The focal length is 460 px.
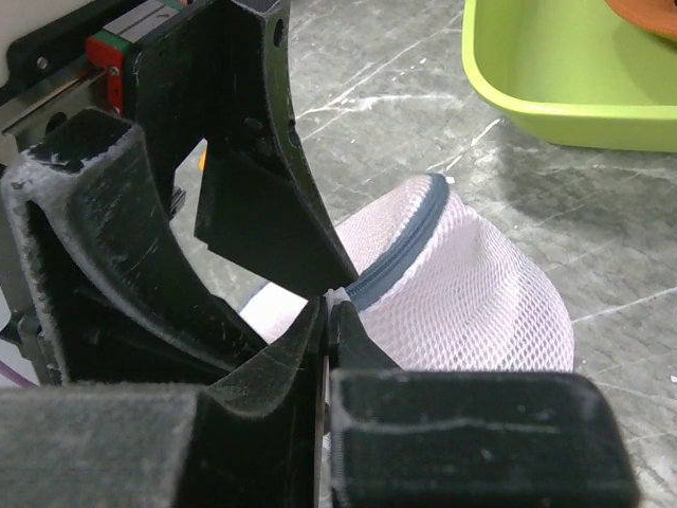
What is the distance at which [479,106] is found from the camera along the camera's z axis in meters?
0.377

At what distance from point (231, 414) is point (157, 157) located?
0.096 m

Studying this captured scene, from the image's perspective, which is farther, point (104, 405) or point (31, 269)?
point (31, 269)

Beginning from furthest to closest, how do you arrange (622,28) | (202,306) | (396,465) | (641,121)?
(622,28), (641,121), (202,306), (396,465)

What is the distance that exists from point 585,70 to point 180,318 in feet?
1.185

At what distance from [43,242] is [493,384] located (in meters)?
0.078

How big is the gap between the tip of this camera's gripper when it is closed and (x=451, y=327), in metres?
0.047

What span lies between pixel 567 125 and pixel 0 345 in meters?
0.657

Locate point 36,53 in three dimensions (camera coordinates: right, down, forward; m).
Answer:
(-0.057, -0.038, 0.086)

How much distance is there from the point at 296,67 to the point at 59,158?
45.8 centimetres

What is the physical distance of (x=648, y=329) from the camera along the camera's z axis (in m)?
0.276

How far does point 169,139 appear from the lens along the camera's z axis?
12.3 centimetres

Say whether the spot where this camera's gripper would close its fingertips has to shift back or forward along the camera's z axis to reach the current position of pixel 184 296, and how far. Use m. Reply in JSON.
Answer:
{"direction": "back", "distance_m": 0.044}

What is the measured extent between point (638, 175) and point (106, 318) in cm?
33.3

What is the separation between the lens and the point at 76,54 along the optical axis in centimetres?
9.4

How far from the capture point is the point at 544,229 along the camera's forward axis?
323 millimetres

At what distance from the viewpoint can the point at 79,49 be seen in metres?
0.095

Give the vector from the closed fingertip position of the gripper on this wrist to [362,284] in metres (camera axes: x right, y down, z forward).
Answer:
(0.010, -0.007, 0.011)

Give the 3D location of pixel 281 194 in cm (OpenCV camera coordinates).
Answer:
(-1.9, -2.0, 15.5)

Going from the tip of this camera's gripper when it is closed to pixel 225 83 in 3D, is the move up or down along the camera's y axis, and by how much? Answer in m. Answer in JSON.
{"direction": "up", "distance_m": 0.068}

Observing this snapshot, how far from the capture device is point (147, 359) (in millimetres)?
122

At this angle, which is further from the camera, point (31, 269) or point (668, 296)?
point (668, 296)

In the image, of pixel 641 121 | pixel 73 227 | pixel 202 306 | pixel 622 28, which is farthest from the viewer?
pixel 622 28

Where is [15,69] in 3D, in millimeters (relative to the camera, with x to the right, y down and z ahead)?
(-59, -34, 85)

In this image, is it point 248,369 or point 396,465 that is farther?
point 248,369

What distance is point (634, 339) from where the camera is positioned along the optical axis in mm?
278

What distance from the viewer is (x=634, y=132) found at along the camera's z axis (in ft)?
0.874
